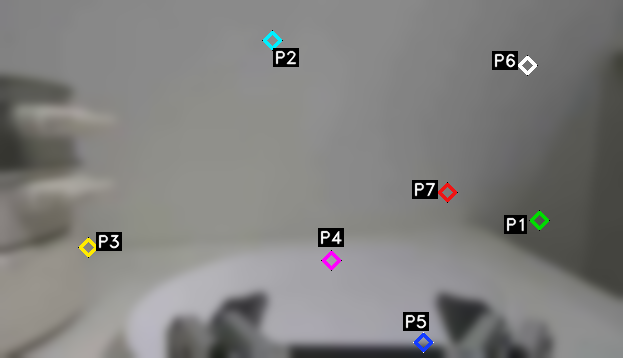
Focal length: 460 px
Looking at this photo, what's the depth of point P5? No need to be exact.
~33 cm
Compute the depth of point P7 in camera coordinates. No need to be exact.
~73 cm
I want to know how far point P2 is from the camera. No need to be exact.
~70 cm
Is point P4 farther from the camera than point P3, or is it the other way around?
point P3
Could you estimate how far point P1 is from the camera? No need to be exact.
~74 cm
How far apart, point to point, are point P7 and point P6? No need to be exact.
~23 cm
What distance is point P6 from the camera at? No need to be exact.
~70 cm
